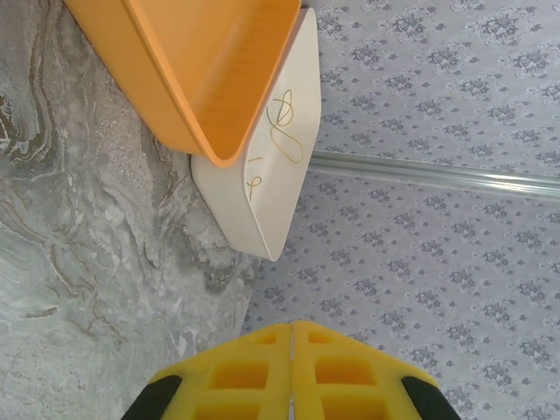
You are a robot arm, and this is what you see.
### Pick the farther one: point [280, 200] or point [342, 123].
point [342, 123]

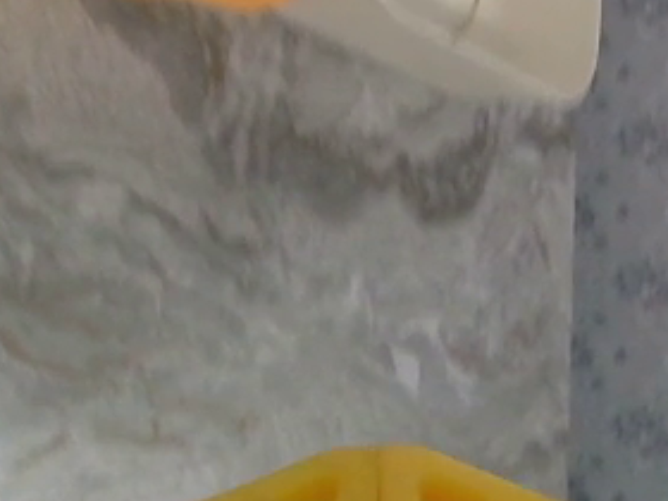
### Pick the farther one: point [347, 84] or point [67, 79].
point [347, 84]

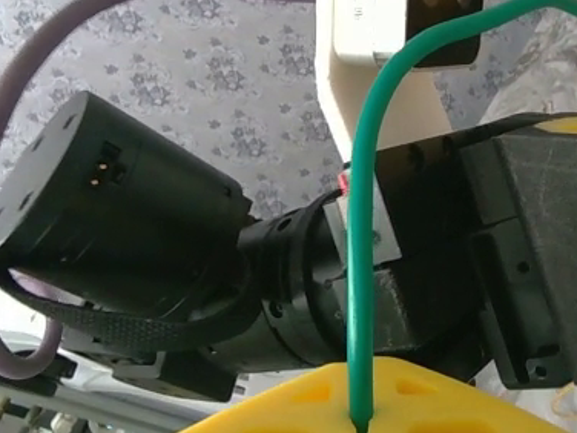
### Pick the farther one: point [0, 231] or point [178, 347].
point [178, 347]

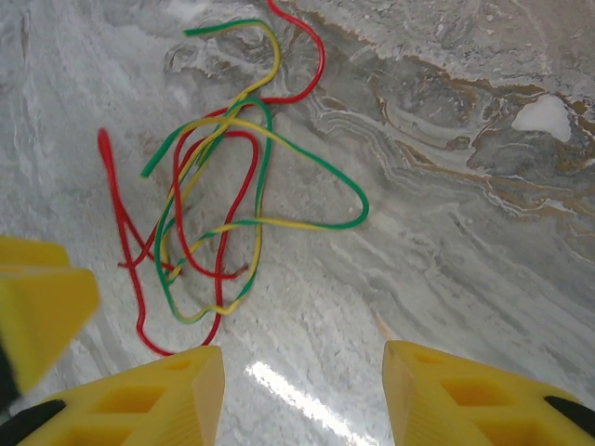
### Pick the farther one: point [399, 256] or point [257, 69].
point [257, 69]

